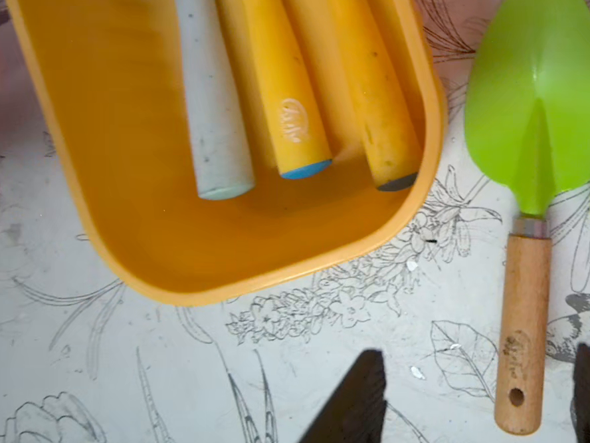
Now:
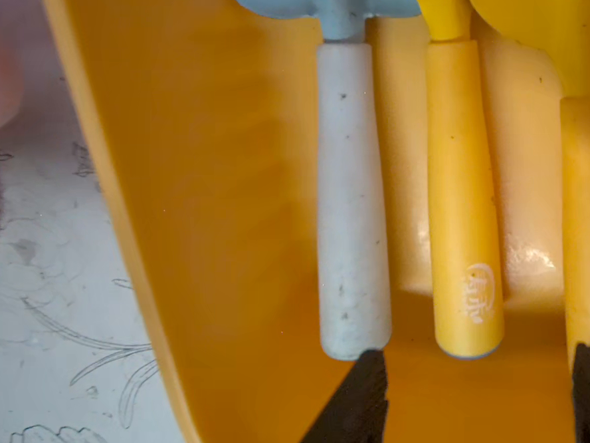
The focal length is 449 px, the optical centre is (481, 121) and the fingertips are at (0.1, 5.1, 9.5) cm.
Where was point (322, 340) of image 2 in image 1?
[197, 186]
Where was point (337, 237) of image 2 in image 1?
[196, 106]
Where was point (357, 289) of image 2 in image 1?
[214, 139]
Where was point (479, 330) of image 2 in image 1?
[299, 148]
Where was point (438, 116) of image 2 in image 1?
[248, 11]
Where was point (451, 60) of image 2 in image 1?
out of view
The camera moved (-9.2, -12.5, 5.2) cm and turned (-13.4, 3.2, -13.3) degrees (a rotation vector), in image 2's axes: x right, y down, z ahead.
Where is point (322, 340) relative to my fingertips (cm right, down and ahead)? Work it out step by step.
In image 1: (197, 186)
Lens distortion: small
With the camera's turn undone = (197, 186) rotated by (13.4, -3.2, 13.3) degrees = (162, 8)
Shift in y = 8 - 340 = -332 px
Pixels from centre = 8 - 121 = -113 px
Depth = (focal length · move down - pixels from centre · move ahead) / shift = (449 · (-12.5) - (-113) · 5.2) / (-332) = (-5612.5 - (-587.6)) / (-332) = -5024.9 / (-332) = 15.1 cm
Right of the camera ≈ -5.3 cm
Down from the camera ≈ 6.9 cm
From the fingertips = (right, down, depth) - fingertips = (-5.3, 6.9, 15.1) - (0.1, 5.1, 9.5) = (-5.4, 1.8, 5.6) cm
Would closing now pinch that exact spot? no
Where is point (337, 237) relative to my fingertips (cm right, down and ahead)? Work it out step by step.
In image 1: (196, 106)
Lens distortion: small
With the camera's turn undone = (196, 106) rotated by (13.4, -3.2, 13.3) degrees = (167, -80)
Shift in y = -80 - 237 = -317 px
Pixels from centre = -80 - 121 = -201 px
Depth = (focal length · move down - pixels from centre · move ahead) / shift = (449 · (-12.5) - (-201) · 5.2) / (-317) = (-5612.5 - (-1045.2)) / (-317) = -4567.3 / (-317) = 14.4 cm
Right of the camera ≈ -4.6 cm
Down from the camera ≈ 3.5 cm
From the fingertips = (right, down, depth) - fingertips = (-4.6, 3.5, 14.4) - (0.1, 5.1, 9.5) = (-4.7, -1.6, 4.9) cm
Would closing now pinch that exact spot? no
